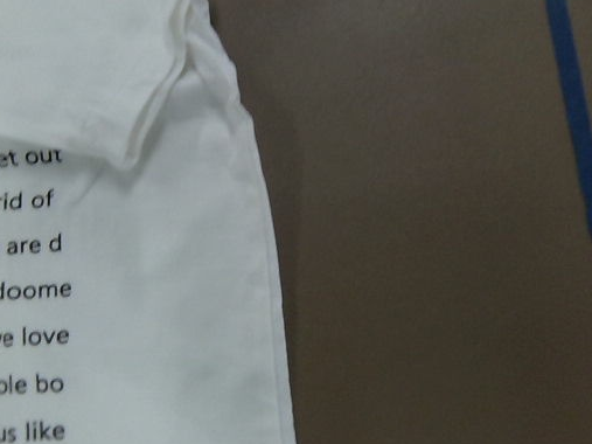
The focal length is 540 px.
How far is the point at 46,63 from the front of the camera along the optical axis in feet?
0.877

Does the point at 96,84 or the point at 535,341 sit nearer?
the point at 535,341

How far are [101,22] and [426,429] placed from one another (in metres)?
0.249

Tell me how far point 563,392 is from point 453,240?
3.16 inches

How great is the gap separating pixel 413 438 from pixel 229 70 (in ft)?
0.623

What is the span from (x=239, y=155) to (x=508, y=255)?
131 millimetres

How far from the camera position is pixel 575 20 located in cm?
26.3

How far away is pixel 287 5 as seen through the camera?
0.271 metres

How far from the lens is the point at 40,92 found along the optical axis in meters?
0.266

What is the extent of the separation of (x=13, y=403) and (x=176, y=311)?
0.088 m

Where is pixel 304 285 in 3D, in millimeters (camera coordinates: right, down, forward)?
(4, 30, 249)

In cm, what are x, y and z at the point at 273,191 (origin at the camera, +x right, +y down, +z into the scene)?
(-1.1, -1.5, 25.7)

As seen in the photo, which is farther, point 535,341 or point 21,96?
point 21,96

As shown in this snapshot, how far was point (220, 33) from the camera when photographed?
0.271 m

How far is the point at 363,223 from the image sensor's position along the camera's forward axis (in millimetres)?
252

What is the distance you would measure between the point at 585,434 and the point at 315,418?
0.116 metres

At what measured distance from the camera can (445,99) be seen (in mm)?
260

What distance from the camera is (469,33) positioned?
0.264m

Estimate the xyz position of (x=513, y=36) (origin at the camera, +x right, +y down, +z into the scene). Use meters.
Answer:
(0.103, -0.088, 0.263)

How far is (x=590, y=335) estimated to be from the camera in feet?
0.787
